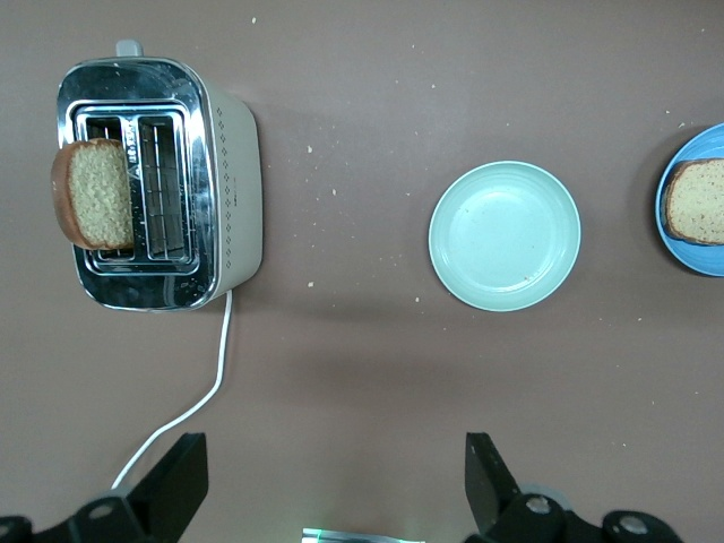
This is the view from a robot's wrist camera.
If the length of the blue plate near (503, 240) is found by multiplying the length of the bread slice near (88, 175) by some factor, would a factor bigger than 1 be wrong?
no
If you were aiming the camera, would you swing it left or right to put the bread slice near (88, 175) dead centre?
left
